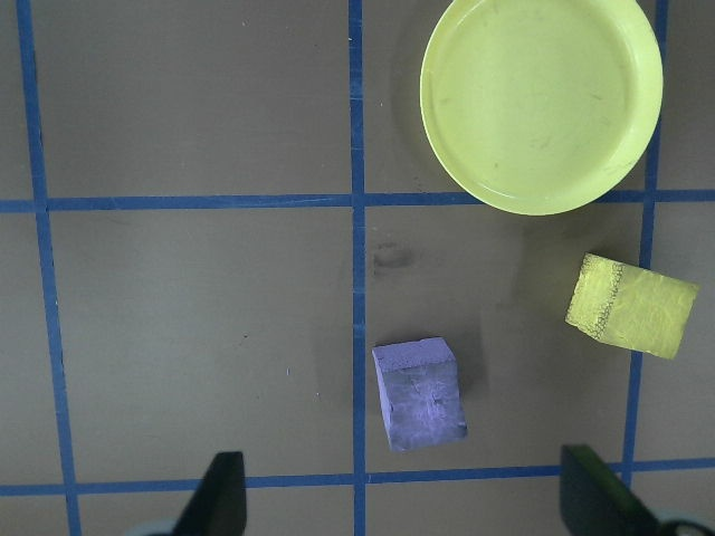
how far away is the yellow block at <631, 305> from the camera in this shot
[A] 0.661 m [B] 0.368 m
B
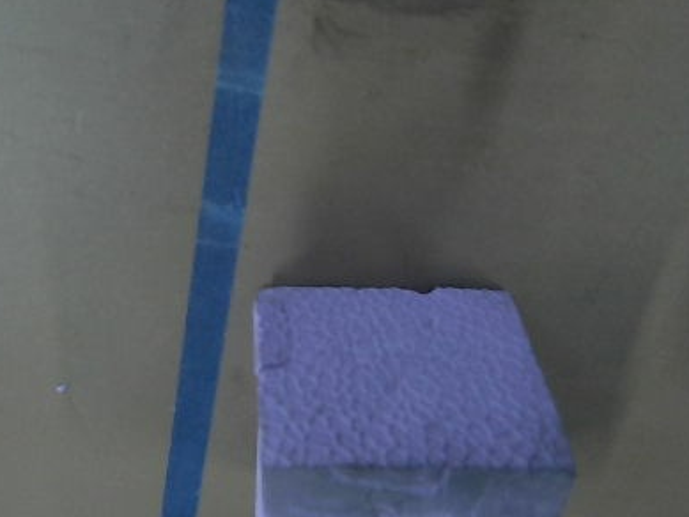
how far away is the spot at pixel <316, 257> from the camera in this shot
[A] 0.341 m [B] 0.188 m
B
